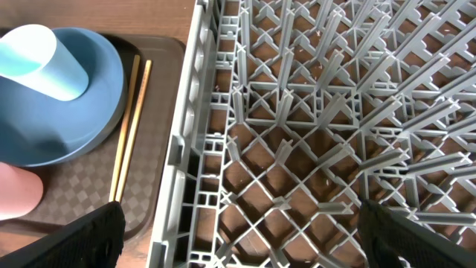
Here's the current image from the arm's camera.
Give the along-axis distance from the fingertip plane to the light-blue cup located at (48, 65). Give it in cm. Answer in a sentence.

The light-blue cup located at (48, 65) lies ahead of the gripper tips, along the gripper axis, by 21.2 cm.

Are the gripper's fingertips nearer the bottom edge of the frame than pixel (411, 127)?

Yes.

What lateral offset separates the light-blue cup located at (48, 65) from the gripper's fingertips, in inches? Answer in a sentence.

In the left-right direction, the light-blue cup located at (48, 65) is displaced from the claw by 8.6 in to the left.

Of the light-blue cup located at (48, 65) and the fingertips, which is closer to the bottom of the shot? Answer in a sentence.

The fingertips are closer to the bottom edge than the light-blue cup located at (48, 65).

